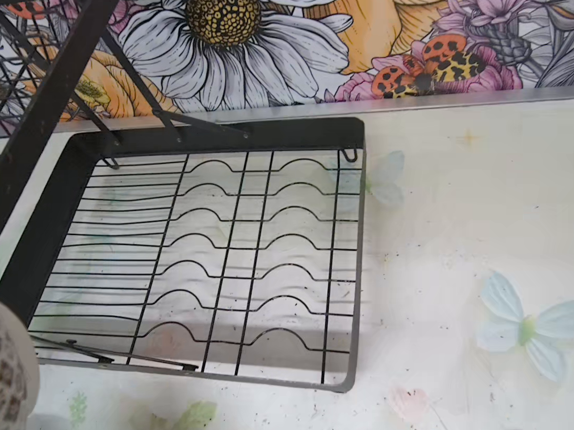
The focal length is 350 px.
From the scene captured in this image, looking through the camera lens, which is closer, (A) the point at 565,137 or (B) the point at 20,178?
(B) the point at 20,178

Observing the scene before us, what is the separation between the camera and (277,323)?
1.294 ft

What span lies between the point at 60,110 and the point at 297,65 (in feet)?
1.083

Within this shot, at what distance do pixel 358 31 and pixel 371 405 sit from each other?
1.370 ft

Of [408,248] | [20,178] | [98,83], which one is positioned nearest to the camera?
[20,178]

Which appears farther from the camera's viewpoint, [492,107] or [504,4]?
[492,107]

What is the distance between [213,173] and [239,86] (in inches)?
5.99

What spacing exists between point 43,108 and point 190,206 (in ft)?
0.781

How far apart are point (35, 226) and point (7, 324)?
411 millimetres

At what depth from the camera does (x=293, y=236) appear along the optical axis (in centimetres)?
43.9

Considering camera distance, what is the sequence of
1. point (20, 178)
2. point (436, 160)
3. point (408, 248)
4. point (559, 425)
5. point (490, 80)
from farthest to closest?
1. point (490, 80)
2. point (436, 160)
3. point (408, 248)
4. point (559, 425)
5. point (20, 178)

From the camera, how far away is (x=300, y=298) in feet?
1.309

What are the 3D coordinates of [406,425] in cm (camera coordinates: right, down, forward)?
(11.5, 18.9, 31.1)

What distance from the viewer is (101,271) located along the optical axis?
493 mm

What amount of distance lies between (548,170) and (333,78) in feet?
1.017

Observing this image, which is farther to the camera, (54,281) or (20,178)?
(54,281)

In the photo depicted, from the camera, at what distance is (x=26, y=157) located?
24.7 cm

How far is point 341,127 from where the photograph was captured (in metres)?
0.435

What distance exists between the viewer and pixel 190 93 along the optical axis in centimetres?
60.3

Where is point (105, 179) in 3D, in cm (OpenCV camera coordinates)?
(-26.7, -4.6, 57.6)

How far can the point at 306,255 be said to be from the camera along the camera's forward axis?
1.390 ft

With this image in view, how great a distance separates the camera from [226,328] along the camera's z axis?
407 mm

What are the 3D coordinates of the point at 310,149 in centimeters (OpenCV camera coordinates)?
(3.3, -7.8, 47.3)
